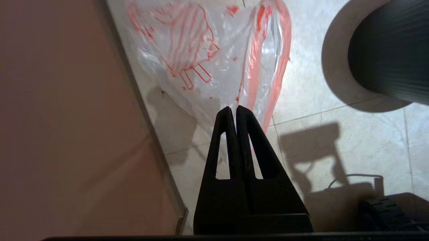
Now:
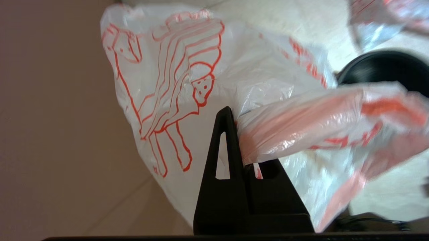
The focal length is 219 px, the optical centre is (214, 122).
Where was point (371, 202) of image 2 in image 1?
[396, 178]
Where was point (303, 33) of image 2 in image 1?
out of view
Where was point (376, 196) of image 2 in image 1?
[405, 172]
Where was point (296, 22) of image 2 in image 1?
out of view
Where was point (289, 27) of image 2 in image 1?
out of view
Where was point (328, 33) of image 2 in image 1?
out of view
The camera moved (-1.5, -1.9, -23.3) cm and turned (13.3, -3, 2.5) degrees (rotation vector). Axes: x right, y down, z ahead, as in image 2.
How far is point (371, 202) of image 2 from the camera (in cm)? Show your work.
Same point in image 1: (396, 178)
Lens distortion: small
With the camera's turn undone = (396, 178) rotated by (-13.3, 3, -2.5) degrees = (438, 231)
Shift in x = 438 − 371 = 67 px
Pixels from centre = 438 − 214 = 224 px
Depth = (focal length × move right − pixels from centre × move ahead) / shift = (219 × (-1.5) − 224 × (-23.3)) / 67 = (-328.5 − (-5219.2)) / 67 = 4890.7 / 67 = 73.0 cm
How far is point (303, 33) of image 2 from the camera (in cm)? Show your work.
Same point in image 1: out of view, so can't triangulate
Estimated depth ≈ 76.1 cm
